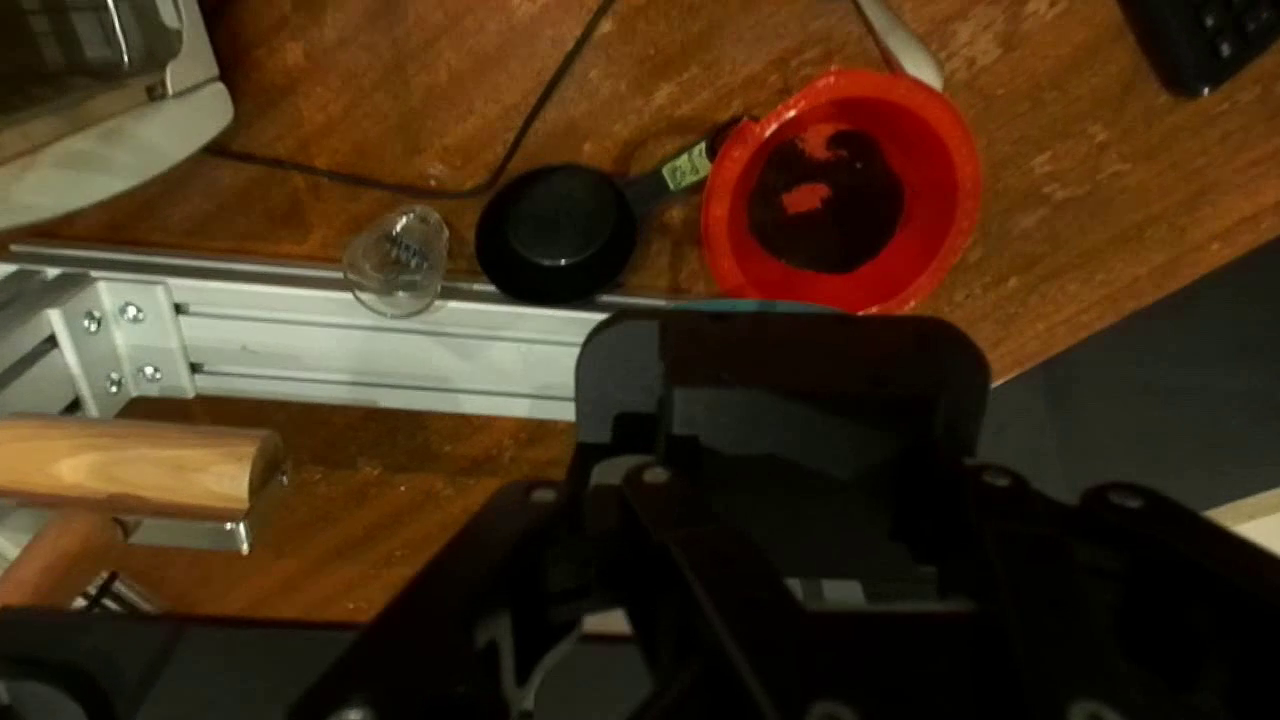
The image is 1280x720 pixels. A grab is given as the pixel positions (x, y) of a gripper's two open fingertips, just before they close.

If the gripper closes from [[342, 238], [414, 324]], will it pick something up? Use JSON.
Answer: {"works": true}

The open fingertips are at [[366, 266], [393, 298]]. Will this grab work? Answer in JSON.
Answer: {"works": false, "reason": "too_narrow"}

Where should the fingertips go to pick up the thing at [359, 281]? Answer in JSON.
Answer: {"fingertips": [[313, 267], [471, 298]]}

